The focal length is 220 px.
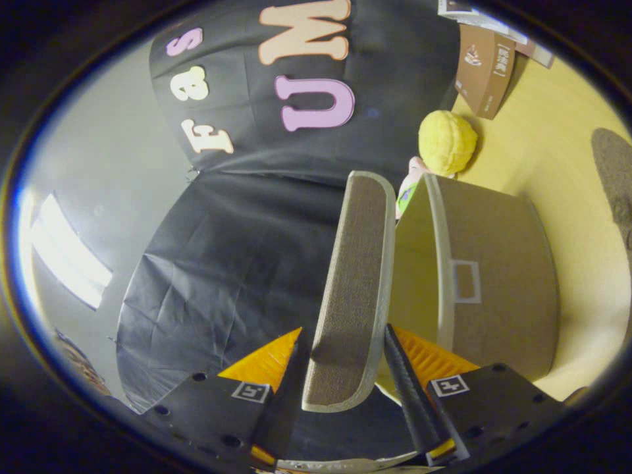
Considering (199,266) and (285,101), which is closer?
(285,101)

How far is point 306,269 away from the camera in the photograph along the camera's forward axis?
823 mm

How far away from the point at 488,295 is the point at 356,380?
0.408ft

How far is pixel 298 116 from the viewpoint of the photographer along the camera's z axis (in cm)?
75.8

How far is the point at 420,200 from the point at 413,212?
3.0cm

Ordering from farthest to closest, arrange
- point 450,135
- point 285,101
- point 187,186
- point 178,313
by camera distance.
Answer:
point 187,186, point 178,313, point 285,101, point 450,135

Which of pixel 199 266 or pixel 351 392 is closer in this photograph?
pixel 351 392

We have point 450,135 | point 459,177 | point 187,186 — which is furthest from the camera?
point 187,186

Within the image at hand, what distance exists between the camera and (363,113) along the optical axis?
669 mm

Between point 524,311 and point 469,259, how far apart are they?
84 millimetres

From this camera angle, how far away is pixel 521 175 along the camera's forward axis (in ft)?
0.662

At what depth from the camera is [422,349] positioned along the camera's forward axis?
0.300 feet

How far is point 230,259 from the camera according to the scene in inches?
35.19

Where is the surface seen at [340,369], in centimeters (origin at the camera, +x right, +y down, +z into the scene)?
(1.2, 9.7, 11.3)

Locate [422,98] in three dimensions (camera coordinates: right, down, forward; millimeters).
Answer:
(333, -554, 522)

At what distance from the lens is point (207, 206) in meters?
1.086

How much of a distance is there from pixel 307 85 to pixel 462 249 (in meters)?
0.813

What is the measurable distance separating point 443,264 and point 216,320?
879 mm

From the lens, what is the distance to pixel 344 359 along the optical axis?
0.116 metres

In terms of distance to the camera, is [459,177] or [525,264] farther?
[459,177]

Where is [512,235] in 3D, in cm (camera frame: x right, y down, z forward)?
(19.4, -0.5, 15.0)

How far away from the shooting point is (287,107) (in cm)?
72.5

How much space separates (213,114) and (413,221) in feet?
3.516
